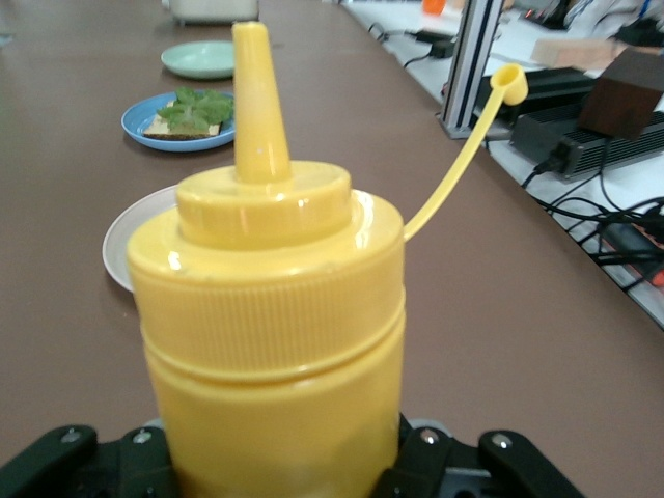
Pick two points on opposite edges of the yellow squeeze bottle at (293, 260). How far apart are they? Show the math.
Real size ~ 4.9 cm
Edge pixels: (128, 260), (403, 260)
Apparent size = 403 - 128 = 275 px
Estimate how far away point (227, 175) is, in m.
0.080
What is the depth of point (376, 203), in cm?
8.7
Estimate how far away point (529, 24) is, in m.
1.430
